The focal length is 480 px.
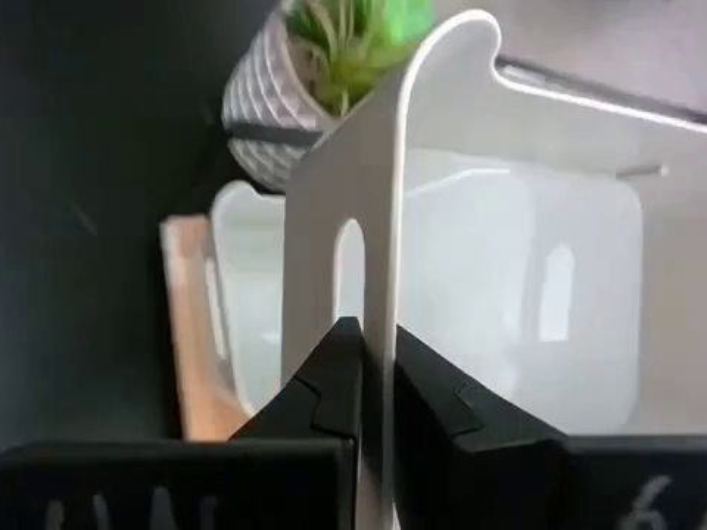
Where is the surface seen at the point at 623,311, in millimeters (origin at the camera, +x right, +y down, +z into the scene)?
(127, 22, 230)

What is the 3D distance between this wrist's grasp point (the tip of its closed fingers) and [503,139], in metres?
0.10

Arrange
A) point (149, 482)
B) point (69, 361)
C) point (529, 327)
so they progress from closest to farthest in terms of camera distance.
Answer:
point (149, 482)
point (529, 327)
point (69, 361)

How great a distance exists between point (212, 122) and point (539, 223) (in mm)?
310

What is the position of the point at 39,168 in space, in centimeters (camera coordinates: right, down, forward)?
(-22.4, -6.9, 33.0)

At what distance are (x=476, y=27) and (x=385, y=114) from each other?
0.116ft

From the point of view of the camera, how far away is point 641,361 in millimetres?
233

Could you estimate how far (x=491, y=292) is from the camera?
0.644 ft

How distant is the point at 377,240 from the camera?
0.302ft

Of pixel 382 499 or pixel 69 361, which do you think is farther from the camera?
pixel 69 361

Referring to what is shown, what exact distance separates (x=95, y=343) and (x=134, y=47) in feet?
0.80

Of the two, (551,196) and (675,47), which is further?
(675,47)

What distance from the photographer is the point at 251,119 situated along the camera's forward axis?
362mm

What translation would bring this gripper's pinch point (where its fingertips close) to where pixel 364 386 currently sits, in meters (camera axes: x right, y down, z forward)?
(-0.004, 0.005, -0.017)

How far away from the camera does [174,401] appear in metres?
0.35

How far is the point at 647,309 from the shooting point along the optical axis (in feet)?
0.76

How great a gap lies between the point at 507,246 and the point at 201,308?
22.0 cm

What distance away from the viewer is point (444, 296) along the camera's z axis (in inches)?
7.25

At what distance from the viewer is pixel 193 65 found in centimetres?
41.7

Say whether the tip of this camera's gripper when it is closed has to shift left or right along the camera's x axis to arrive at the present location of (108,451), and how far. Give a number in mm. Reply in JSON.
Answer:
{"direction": "left", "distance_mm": 24}

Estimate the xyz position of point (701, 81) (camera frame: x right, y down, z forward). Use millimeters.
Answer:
(554, -292, 782)

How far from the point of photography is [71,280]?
32.7 cm

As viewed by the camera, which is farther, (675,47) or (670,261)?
(675,47)

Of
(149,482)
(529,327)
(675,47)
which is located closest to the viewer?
(149,482)

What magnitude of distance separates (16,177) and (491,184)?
317 millimetres

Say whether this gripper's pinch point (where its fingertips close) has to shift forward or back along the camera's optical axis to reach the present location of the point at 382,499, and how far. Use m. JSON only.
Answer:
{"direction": "back", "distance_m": 0.025}

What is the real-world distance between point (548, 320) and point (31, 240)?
0.33m
